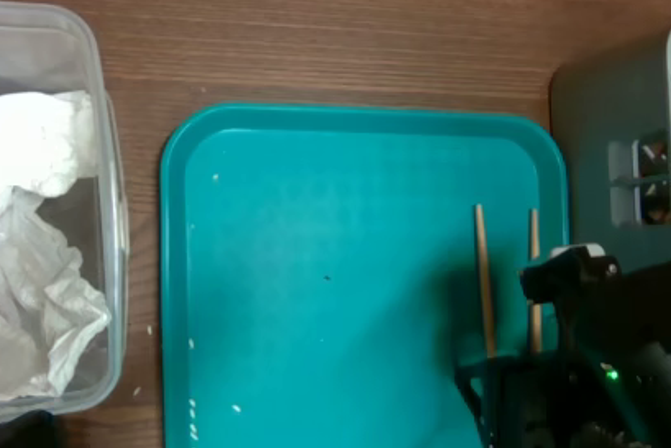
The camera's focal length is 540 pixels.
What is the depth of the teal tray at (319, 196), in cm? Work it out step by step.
True size ~ 27.2 cm
Opposite edges: (163, 325), (525, 325)
Size in pixels = 525 - 163 = 362 px
Depth = focal length * true size / size in pixels = 540 * 27.2 / 362 = 40.6 cm
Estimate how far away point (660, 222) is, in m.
0.349
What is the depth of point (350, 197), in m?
0.385
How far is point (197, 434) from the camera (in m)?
0.353
